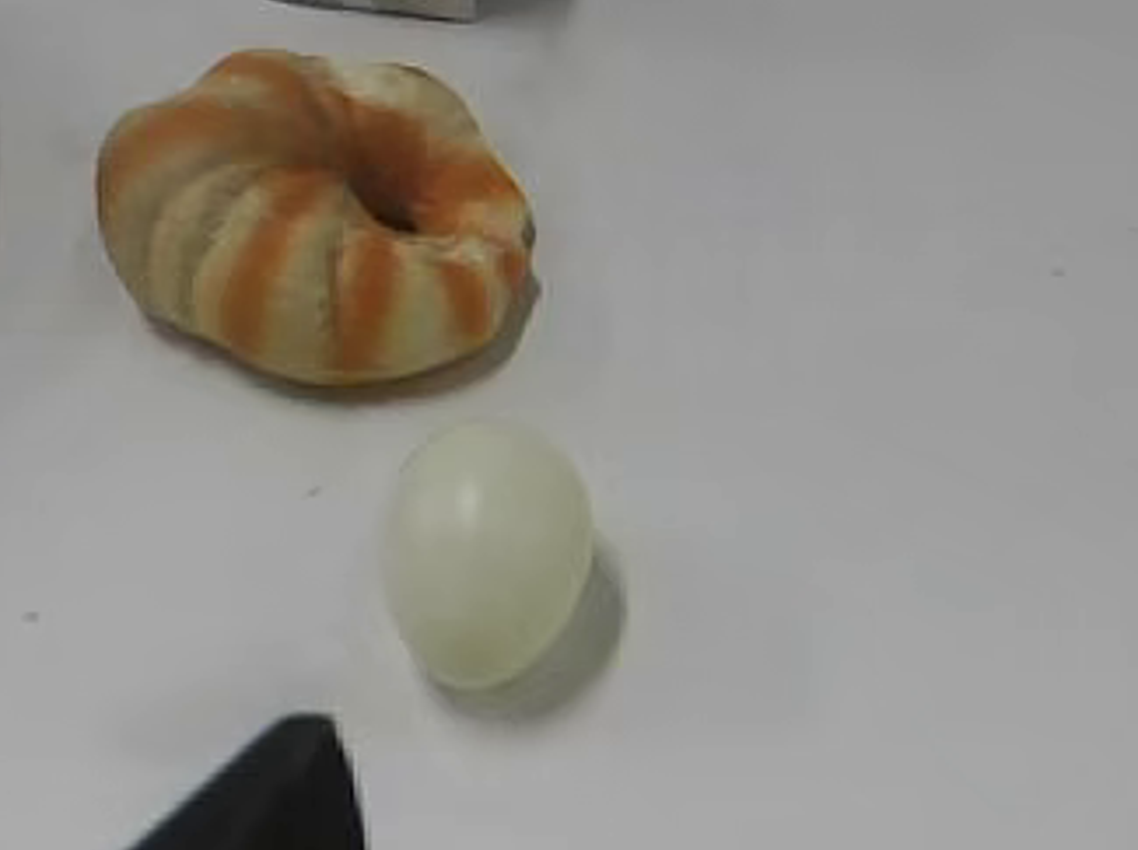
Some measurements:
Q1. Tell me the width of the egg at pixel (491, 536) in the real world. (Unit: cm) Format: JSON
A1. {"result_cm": 4.3}

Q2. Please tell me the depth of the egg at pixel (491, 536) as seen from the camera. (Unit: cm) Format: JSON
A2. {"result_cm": 35.1}

